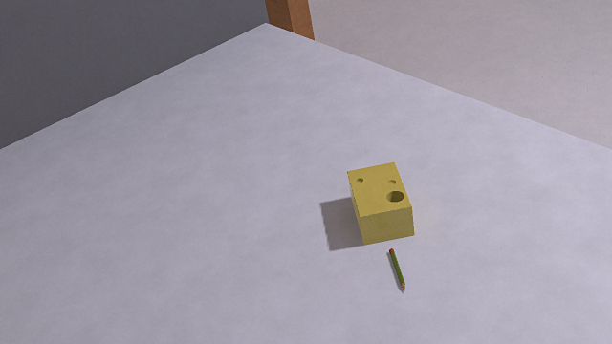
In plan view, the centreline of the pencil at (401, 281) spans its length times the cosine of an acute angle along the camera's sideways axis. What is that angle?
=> 83 degrees
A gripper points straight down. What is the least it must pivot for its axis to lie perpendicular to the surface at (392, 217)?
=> 90 degrees
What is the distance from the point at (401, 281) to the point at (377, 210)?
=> 120 mm
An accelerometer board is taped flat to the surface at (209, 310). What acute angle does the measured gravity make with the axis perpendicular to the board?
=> 0 degrees
